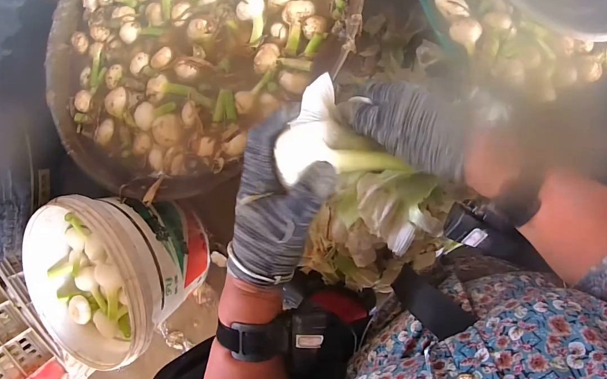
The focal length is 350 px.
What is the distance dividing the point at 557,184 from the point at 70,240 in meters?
0.739

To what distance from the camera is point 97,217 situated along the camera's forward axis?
1.414 feet

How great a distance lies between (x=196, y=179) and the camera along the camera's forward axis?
1.753ft

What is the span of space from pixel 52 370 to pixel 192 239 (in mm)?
423

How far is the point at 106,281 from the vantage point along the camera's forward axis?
526mm

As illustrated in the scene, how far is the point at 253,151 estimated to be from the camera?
27.8 centimetres

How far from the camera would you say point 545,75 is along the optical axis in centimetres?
40.2

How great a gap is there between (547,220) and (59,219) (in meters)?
0.707

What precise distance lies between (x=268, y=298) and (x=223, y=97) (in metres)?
0.349

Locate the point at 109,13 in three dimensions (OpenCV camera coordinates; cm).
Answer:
(-38.5, -34.0, 53.1)

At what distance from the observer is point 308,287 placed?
65.0 centimetres

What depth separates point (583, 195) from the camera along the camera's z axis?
19.9 centimetres

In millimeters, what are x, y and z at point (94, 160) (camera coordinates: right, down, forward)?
(-388, -56, 557)

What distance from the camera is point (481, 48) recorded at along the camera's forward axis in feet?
1.398

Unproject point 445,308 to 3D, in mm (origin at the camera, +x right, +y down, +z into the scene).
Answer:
(117, 99, 258)

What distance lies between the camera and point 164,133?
0.536m

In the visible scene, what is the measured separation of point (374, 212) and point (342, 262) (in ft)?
0.598
